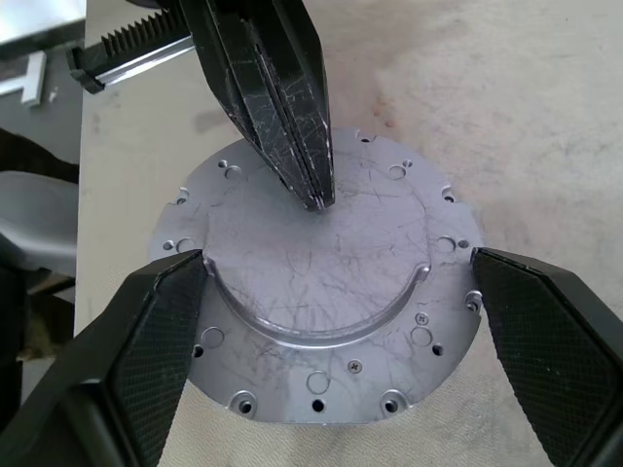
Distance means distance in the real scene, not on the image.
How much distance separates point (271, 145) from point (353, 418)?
0.07 metres

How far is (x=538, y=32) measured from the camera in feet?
0.58

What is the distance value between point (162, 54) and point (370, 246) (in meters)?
0.09

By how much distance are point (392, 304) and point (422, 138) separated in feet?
0.30

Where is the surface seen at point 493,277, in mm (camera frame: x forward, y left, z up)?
(88, -43, -10)

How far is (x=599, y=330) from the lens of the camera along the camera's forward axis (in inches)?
2.40

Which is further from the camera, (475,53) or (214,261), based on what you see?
(475,53)

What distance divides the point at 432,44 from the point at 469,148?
6.2cm

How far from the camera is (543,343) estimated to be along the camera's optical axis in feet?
0.23

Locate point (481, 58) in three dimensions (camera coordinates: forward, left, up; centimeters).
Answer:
(17.4, -8.0, 8.0)

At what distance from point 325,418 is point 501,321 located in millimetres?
44

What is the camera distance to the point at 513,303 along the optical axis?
8.0cm

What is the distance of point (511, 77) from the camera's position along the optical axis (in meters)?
0.17

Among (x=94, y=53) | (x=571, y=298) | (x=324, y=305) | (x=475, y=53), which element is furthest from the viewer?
(x=475, y=53)

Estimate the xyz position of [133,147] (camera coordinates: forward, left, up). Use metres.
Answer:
(0.176, 0.080, 0.040)

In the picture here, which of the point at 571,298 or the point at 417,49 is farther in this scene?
the point at 417,49

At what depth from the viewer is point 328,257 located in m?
0.10

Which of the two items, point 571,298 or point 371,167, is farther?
point 371,167

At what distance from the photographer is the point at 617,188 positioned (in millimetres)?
140

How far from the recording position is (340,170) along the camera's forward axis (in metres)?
0.11

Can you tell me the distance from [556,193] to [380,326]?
9.8cm

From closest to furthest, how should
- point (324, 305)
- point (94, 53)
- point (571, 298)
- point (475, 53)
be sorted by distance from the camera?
point (571, 298)
point (324, 305)
point (94, 53)
point (475, 53)

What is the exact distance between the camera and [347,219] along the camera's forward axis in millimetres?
105
